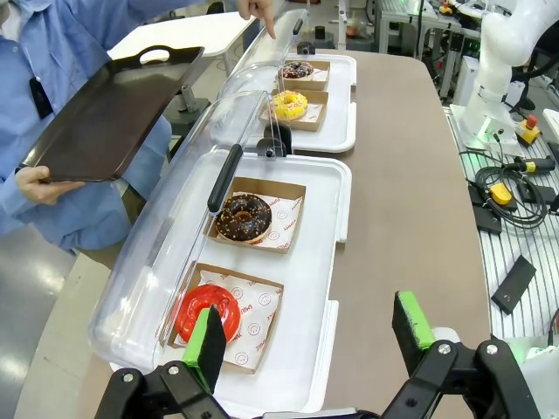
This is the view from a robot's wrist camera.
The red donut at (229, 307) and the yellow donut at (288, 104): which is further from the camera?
the yellow donut

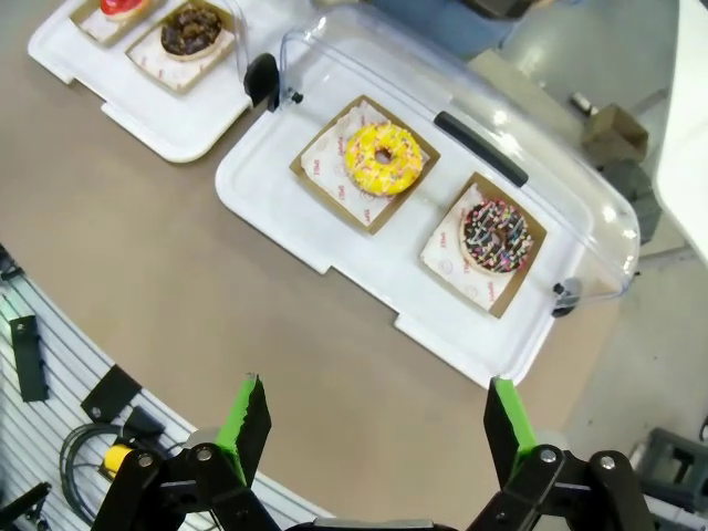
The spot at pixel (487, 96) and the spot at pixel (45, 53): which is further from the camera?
the spot at pixel (45, 53)

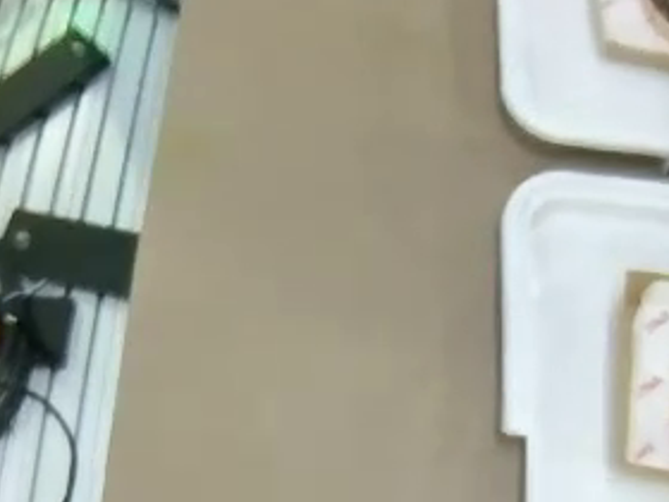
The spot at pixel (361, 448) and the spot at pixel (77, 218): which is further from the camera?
the spot at pixel (77, 218)

